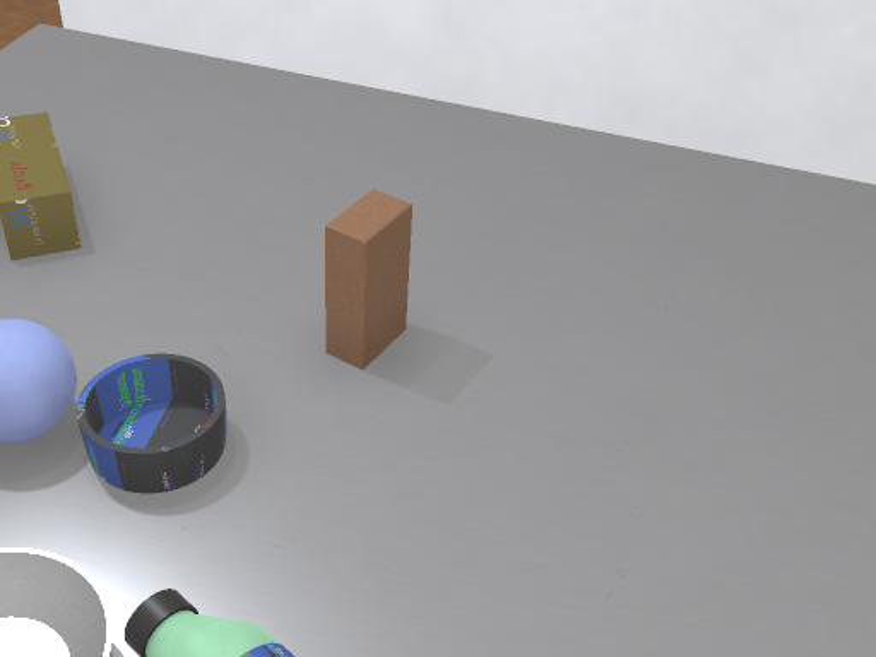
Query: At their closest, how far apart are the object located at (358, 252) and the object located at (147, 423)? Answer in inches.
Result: Approx. 3.1 in.
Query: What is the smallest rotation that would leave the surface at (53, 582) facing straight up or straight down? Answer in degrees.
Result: Approx. 53 deg.
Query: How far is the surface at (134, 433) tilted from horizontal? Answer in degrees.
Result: Approx. 0 deg.
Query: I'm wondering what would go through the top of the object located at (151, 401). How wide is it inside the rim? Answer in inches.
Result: Approx. 2.7 in.
